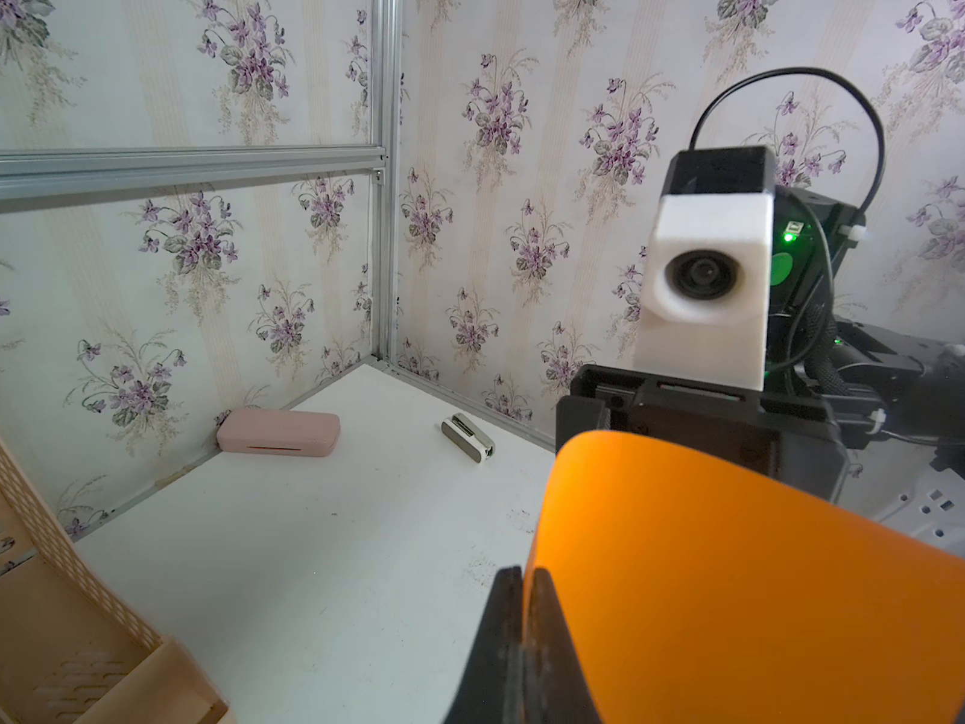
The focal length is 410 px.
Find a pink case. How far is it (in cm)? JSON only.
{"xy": [255, 431], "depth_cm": 62.8}
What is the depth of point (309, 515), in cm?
56.2
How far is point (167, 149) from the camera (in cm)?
46.9
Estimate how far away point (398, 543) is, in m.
0.553
